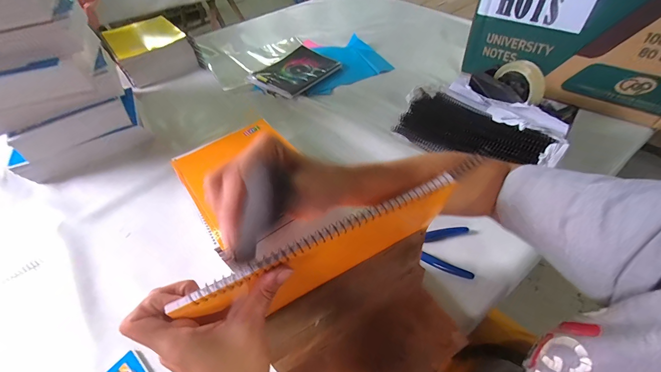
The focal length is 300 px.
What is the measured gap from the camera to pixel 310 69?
80.3cm

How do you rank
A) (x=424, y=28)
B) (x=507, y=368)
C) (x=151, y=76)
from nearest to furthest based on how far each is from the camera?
1. (x=507, y=368)
2. (x=151, y=76)
3. (x=424, y=28)

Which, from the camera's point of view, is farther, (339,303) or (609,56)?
(609,56)

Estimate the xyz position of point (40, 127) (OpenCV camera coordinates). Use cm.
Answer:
(-56.0, -11.2, 57.0)

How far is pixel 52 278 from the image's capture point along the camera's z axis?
48.8 centimetres

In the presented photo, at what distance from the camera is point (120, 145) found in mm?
639

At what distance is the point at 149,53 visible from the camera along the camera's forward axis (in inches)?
31.90

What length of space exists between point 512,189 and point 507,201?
1.3 centimetres

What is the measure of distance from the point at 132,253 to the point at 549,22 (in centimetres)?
88.9

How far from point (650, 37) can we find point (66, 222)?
1081mm

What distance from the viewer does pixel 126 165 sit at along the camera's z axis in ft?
2.139

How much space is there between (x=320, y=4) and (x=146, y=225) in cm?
112.5

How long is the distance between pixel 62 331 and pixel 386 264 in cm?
48.7

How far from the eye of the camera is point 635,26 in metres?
0.534

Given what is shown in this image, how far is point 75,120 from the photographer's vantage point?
1.933 ft

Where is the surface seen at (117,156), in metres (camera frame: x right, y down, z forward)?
(-0.464, -0.065, 0.643)

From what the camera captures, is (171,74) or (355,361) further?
(171,74)

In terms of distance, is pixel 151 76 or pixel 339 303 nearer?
pixel 339 303

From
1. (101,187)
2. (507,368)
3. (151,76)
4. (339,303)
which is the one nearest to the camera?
(339,303)

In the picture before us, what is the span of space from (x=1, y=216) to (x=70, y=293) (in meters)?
0.255

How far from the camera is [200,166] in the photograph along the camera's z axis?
545 millimetres

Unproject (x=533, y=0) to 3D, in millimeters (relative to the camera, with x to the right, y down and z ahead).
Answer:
(406, -372, 592)

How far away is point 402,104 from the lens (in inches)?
26.56
